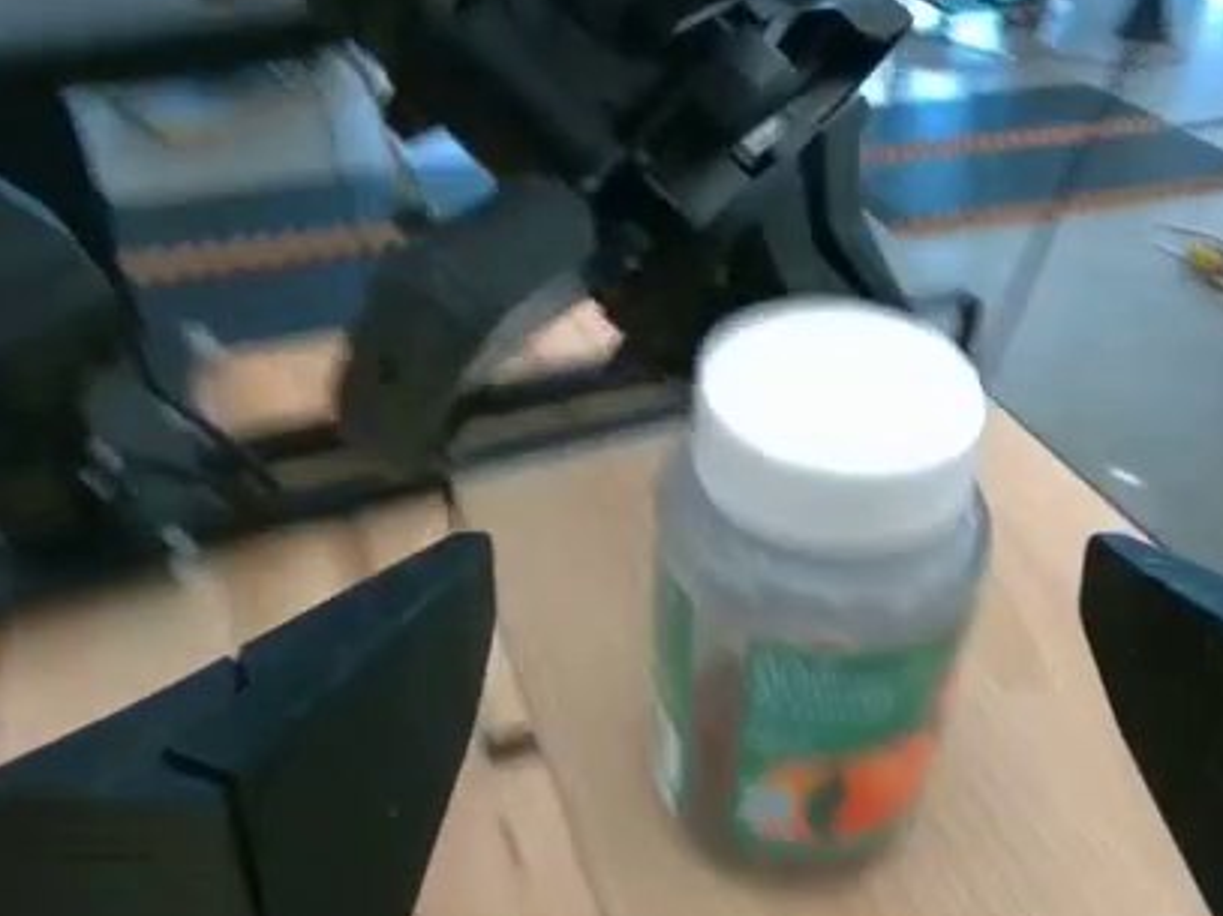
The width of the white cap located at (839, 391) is 1.7 in.
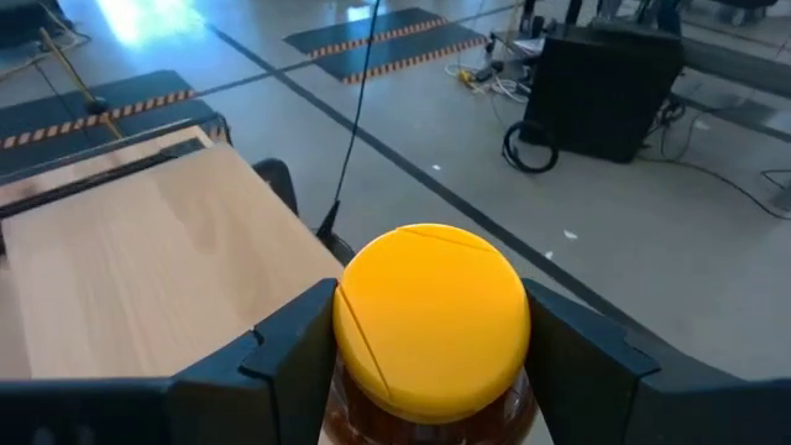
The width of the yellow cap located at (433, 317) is 1.7 in.
